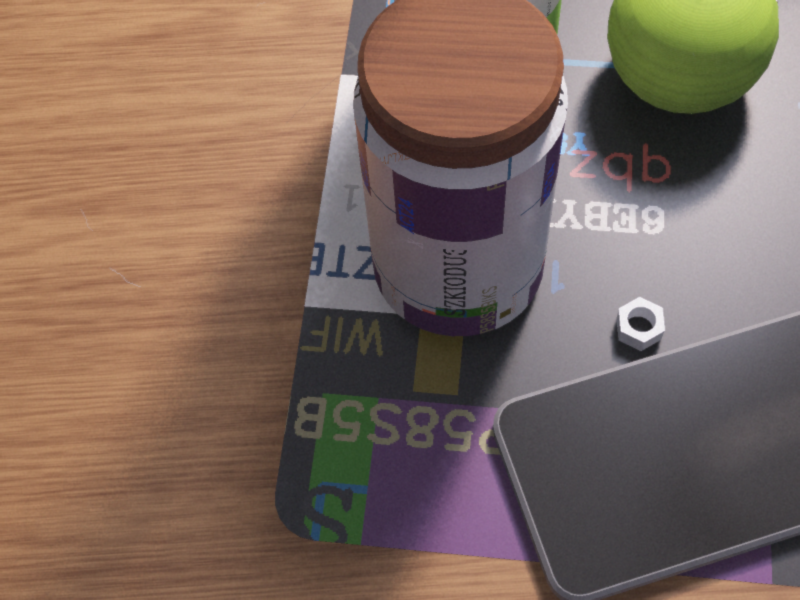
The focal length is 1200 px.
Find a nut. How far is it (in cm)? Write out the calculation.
Position in the image: (641, 311)
Endpoints: (617, 314), (663, 333)
Size in pixels = √((663 - 617)² + (333 - 314)²) = 50 px
Real size ≈ 1.8 cm
Depth = focal length · real size / size in pixels = 1200 · 1.8 / 50 = 43.2 cm
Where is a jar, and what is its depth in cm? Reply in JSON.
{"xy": [459, 157], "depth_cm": 34.5}
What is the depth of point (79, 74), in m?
0.517
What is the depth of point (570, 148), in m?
0.490
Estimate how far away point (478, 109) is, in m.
0.343
